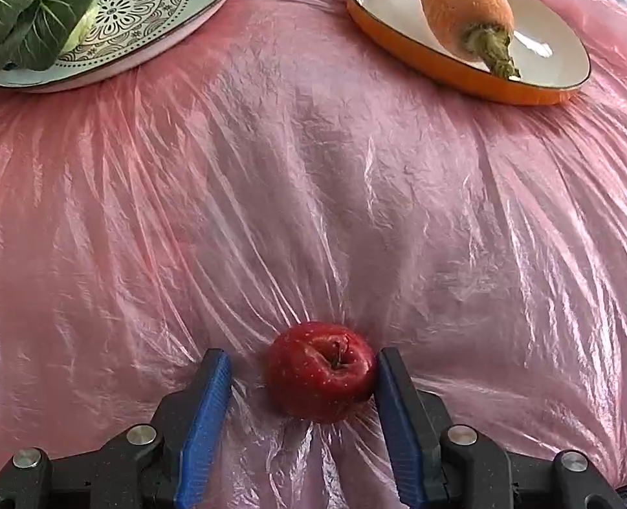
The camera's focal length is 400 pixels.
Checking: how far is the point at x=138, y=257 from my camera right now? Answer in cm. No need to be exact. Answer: Approximately 12 cm
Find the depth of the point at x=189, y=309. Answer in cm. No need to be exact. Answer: Approximately 12 cm
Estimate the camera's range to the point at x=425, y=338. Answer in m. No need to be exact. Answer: Approximately 0.13 m
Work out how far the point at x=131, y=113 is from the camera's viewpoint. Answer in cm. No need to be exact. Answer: Approximately 15 cm
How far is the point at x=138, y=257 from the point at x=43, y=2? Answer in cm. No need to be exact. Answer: Approximately 14 cm
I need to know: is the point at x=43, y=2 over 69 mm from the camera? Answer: Yes
